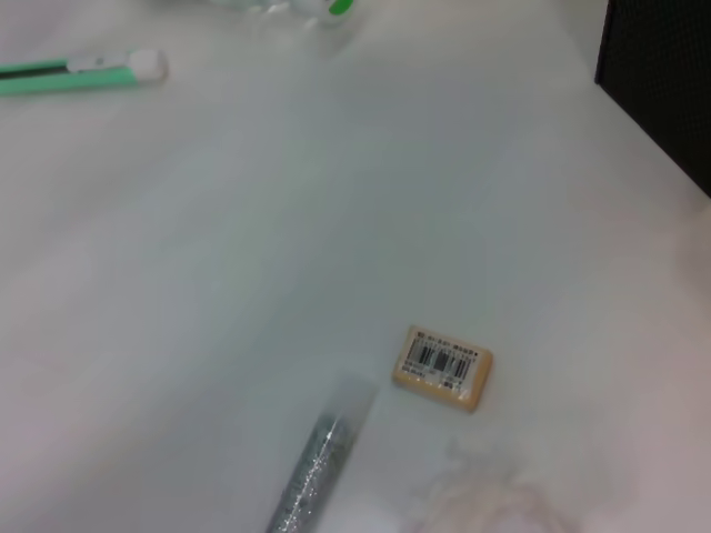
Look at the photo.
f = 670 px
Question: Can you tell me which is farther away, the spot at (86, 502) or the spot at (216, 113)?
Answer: That's the spot at (216, 113).

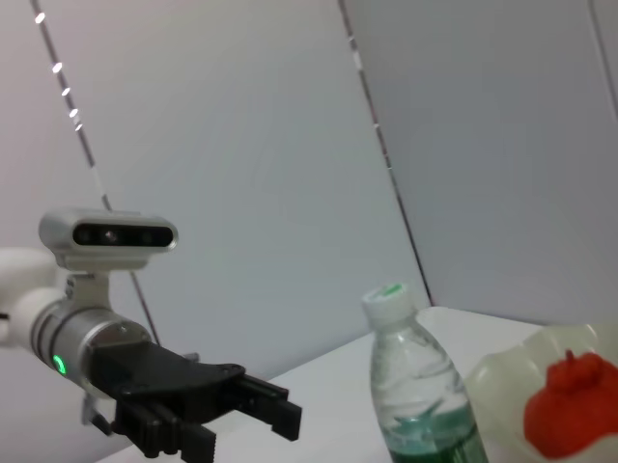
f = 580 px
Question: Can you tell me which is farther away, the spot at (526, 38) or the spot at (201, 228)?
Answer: That's the spot at (201, 228).

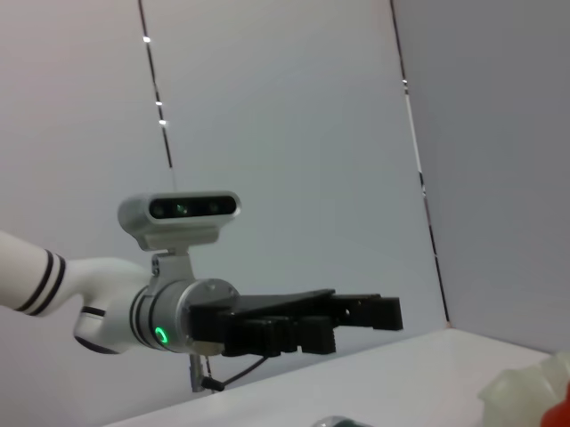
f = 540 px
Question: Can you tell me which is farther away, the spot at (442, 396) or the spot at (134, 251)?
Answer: That's the spot at (134, 251).

